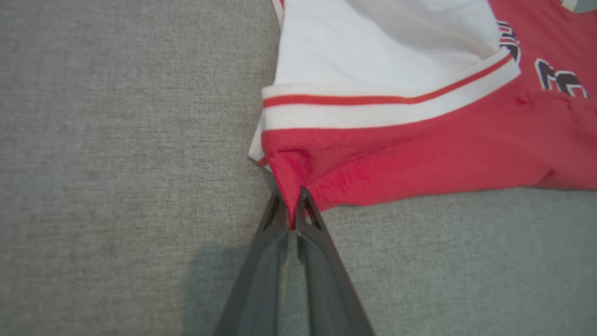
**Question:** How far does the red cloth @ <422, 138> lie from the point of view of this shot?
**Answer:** Estimated at 4.7 inches.

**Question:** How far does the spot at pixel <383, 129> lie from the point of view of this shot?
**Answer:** Estimated at 4.2 inches.

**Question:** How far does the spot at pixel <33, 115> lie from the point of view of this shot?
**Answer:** Estimated at 3.4 inches.

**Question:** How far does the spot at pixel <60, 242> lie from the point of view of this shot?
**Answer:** Estimated at 3.1 inches.

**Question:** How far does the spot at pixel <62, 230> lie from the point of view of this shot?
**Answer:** Estimated at 3.1 inches.

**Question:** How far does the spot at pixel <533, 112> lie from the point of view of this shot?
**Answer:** Estimated at 5.8 inches.

